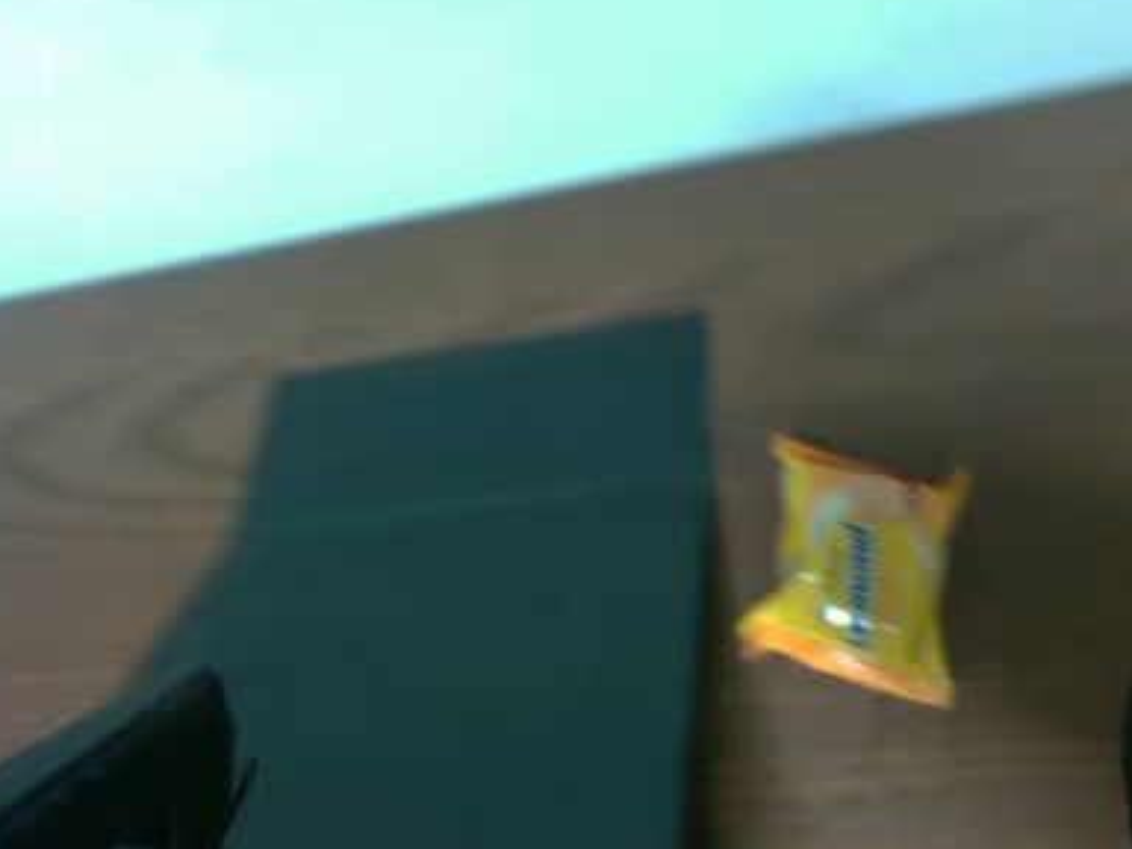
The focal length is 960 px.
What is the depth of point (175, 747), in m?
0.086
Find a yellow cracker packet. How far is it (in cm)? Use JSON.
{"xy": [853, 611], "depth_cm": 28.6}
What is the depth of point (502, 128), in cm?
44.7
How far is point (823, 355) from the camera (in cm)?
36.6
